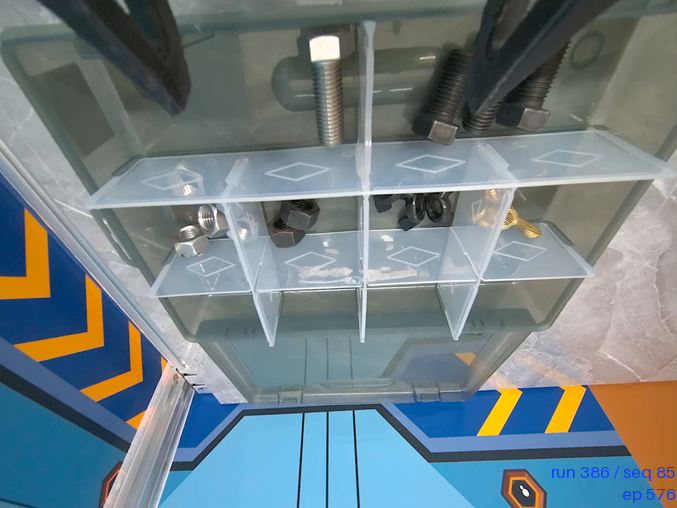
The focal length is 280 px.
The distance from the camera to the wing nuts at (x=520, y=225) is 210 mm.
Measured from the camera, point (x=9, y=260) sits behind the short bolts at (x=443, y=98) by 85 mm.
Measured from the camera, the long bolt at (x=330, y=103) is 155 mm away.
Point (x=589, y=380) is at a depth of 395 mm.
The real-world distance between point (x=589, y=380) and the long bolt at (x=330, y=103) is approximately 480 mm.
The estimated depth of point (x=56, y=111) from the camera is 131 mm.
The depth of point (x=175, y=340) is 317 mm.
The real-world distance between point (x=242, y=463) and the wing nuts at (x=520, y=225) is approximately 431 mm.
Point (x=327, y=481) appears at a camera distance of 363 mm.
